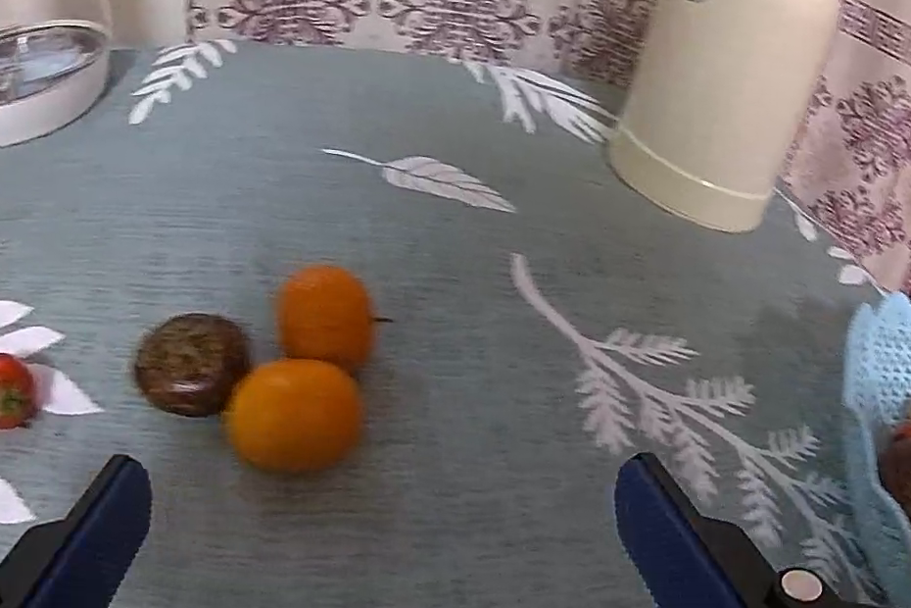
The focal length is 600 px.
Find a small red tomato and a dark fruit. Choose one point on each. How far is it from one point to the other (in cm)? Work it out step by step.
Small red tomato: pixel (0, 389), depth ≈ 17.3 cm
Dark fruit: pixel (190, 363), depth ≈ 19.3 cm
Gap in the image plane ≈ 6.5 cm
Depth gap = 19.3 − 17.3 = 2.0 cm
Straight-line distance = √(gap in the image plane² + depth gap²) = √(6.5² + 2.0²) = 6.8 cm
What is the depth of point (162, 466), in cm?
18.3
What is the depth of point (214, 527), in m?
0.17
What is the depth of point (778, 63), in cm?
28.1
